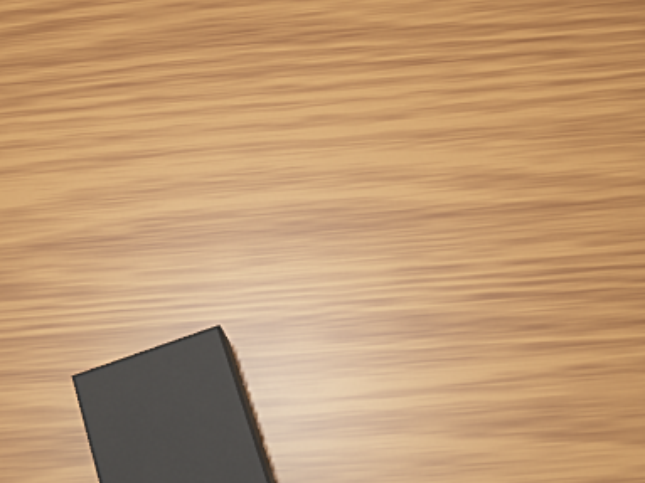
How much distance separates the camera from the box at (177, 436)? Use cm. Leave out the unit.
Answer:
18
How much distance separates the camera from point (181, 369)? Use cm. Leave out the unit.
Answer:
19
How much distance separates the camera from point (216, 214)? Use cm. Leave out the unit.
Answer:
22
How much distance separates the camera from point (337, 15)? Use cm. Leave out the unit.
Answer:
24
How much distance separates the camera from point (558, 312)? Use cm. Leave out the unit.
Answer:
21
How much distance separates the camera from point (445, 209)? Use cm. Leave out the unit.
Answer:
22
